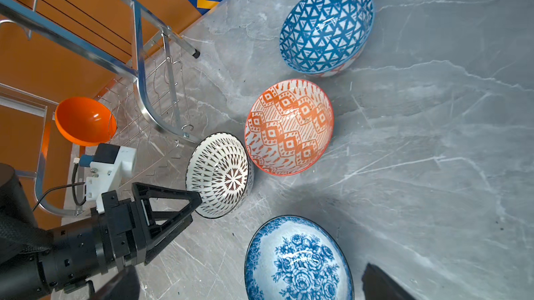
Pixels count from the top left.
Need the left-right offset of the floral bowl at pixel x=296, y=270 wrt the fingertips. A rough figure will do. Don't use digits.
Right: six centimetres
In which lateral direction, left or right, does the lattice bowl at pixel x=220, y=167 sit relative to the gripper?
Left
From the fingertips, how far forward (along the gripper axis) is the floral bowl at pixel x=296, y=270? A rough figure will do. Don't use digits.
Thirteen centimetres
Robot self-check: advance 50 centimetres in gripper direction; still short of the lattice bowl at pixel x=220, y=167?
No
